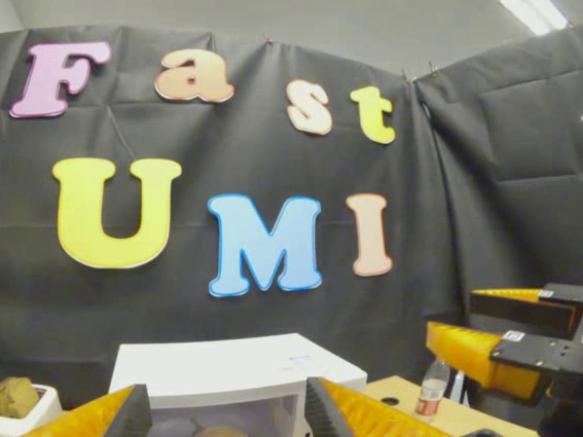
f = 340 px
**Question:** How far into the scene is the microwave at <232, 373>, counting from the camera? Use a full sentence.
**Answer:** Measured from the camera, the microwave at <232, 373> is 49.4 cm away.

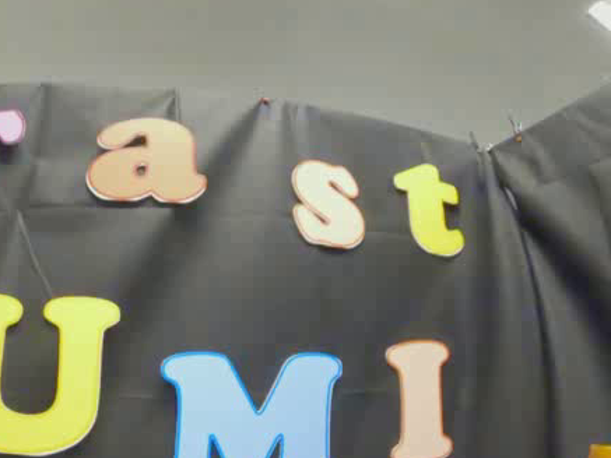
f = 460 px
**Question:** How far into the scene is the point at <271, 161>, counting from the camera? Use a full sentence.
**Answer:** Measured from the camera, the point at <271, 161> is 103.8 cm away.

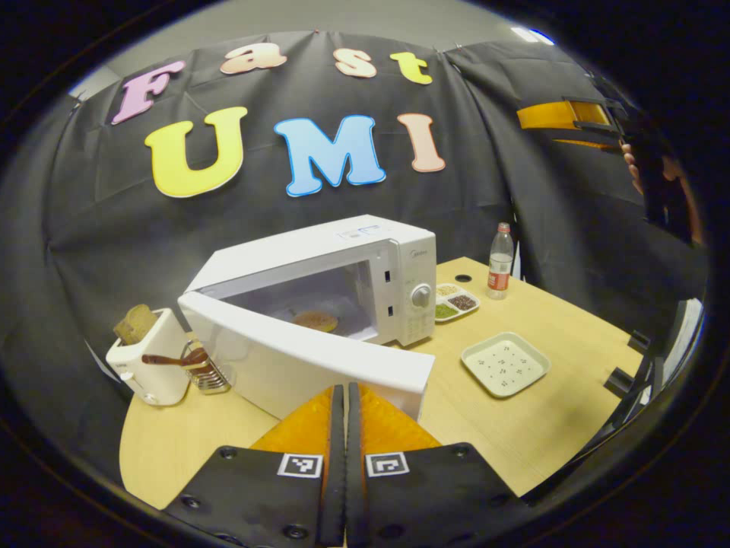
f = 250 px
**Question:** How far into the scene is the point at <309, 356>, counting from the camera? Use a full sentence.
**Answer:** Measured from the camera, the point at <309, 356> is 16.0 cm away.

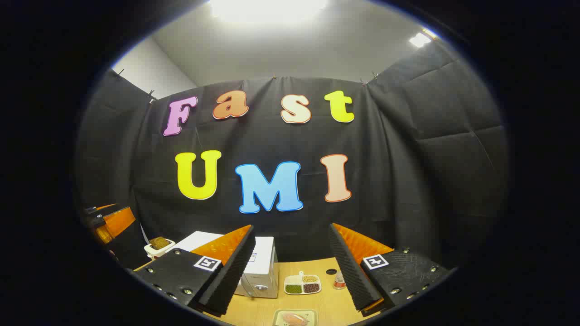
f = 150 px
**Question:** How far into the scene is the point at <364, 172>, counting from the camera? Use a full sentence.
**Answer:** Measured from the camera, the point at <364, 172> is 78.5 cm away.

